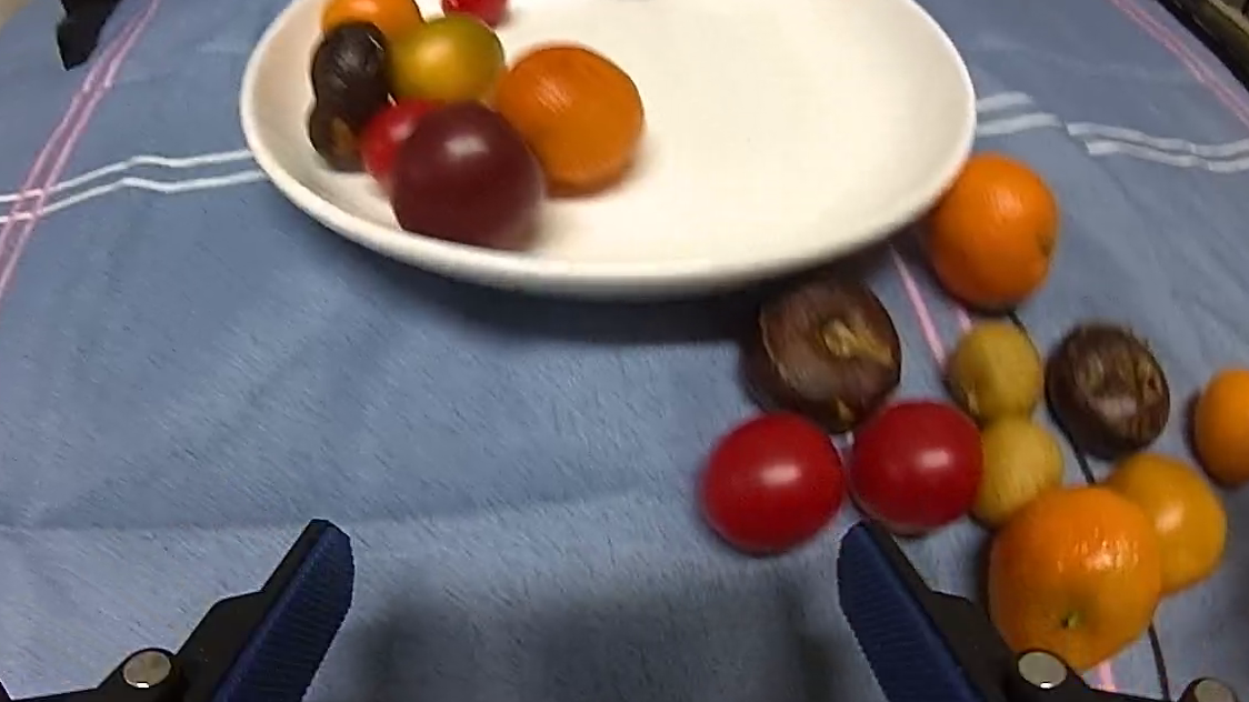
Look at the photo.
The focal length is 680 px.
Prompt: If the robot grabbed the small orange fruit at 995,227 when it meant to grab the red tomato at 772,478, did it err to the left or right?
Response: right

Prompt: Which way in the image would the small orange fruit at 995,227 need to slide to cover the red tomato at 772,478, left or right?
Response: left

